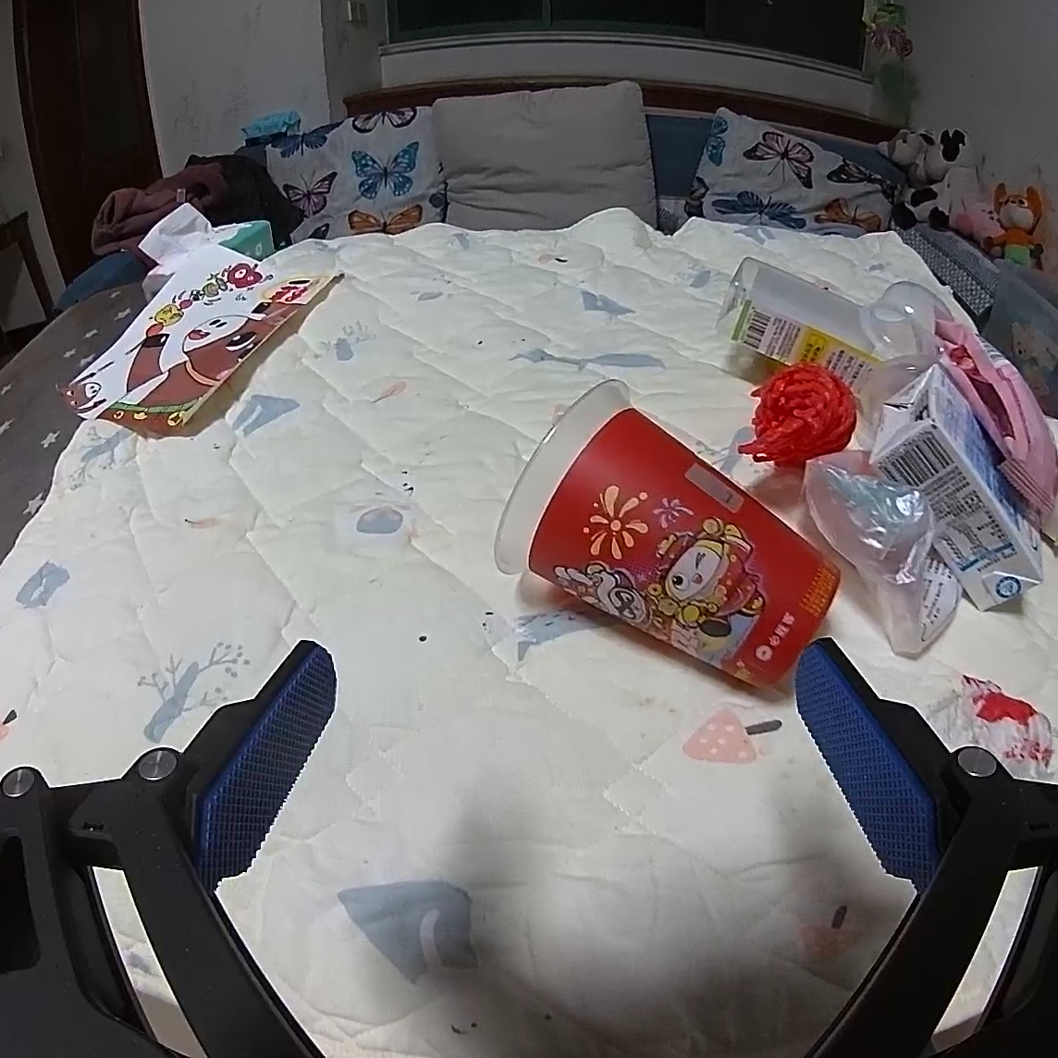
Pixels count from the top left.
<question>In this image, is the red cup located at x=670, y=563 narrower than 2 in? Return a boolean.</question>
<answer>False</answer>
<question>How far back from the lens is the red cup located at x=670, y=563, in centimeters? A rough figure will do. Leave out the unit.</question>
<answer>19</answer>
